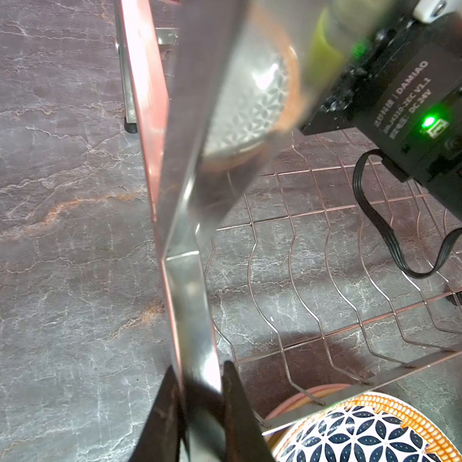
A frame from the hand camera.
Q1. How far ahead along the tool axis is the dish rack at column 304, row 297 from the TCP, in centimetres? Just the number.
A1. 13.2

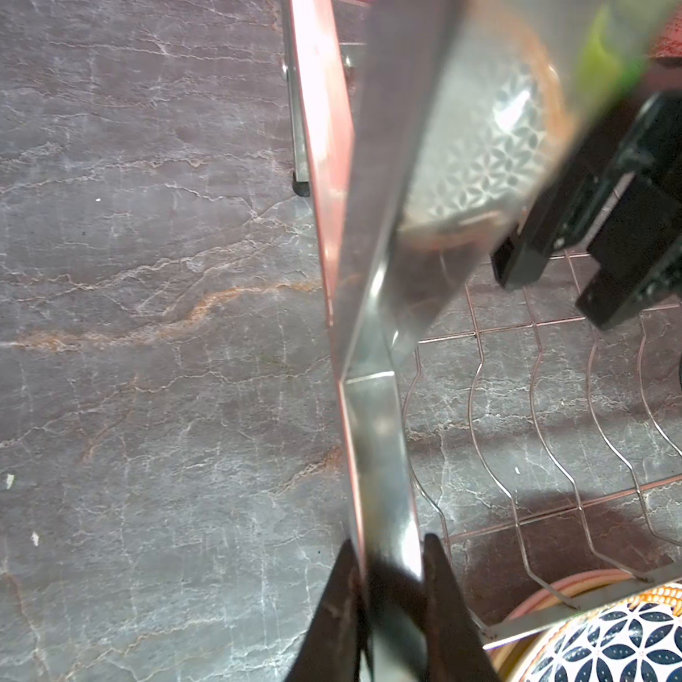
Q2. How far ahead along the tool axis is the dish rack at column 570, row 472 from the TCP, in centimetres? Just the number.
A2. 11.7

